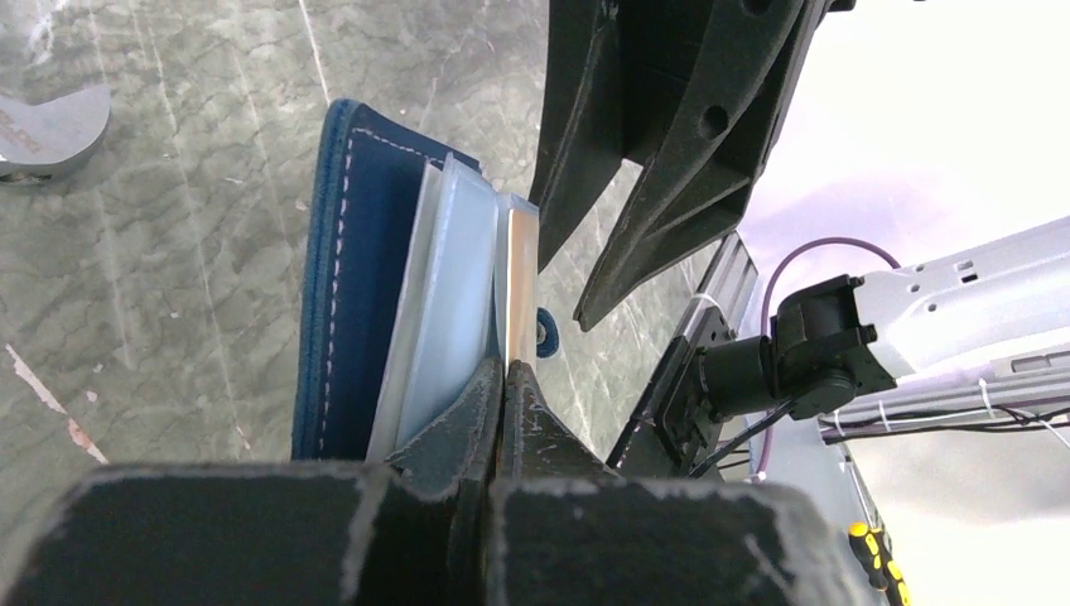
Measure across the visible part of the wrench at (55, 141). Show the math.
Actual size ≈ 2.4 cm
Edge pixels: (51, 102), (59, 177)
Size in the image = √((59 - 51)² + (177 - 102)²) = 75 px
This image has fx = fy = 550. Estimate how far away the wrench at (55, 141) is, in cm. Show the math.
Distance from the camera = focal length · actual size / size in the image = 550 · 2.4 / 75 = 17.6 cm
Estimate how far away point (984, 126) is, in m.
0.541
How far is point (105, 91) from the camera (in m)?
0.186
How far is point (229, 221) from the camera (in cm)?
21.9
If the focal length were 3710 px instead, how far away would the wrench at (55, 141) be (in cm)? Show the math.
Distance from the camera = focal length · actual size / size in the image = 3710 · 2.4 / 75 = 118.7 cm
